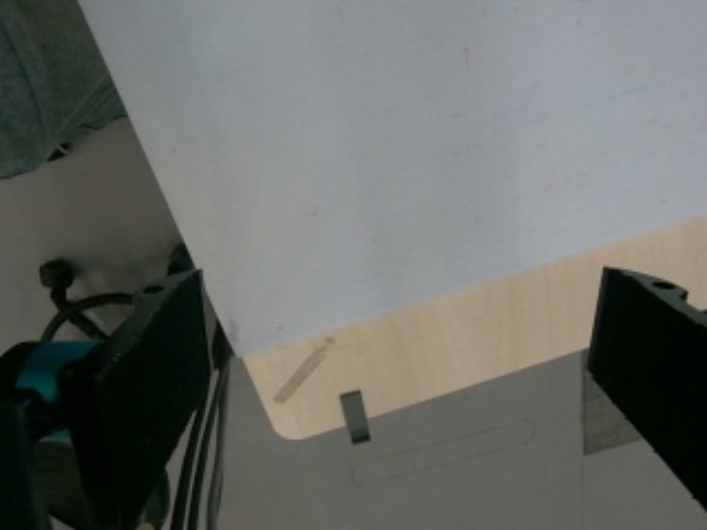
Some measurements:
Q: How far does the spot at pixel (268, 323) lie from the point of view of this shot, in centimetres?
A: 39.8
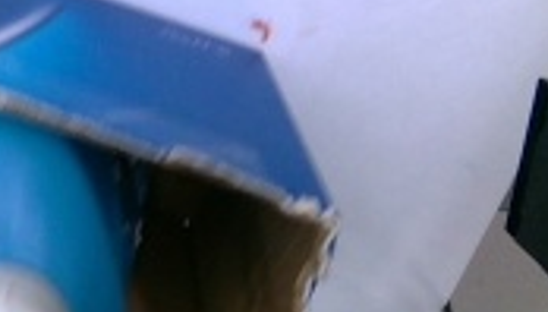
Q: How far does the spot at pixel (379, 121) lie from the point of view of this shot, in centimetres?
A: 34.9
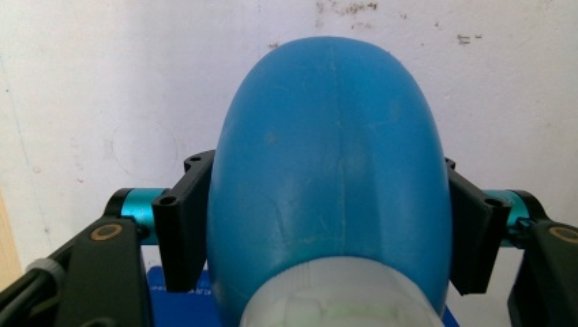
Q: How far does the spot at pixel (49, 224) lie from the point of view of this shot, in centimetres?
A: 24.3
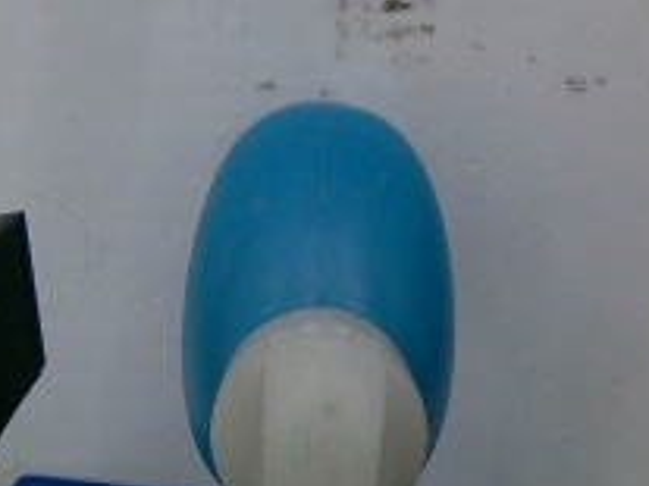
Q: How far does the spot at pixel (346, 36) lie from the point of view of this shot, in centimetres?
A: 27.0
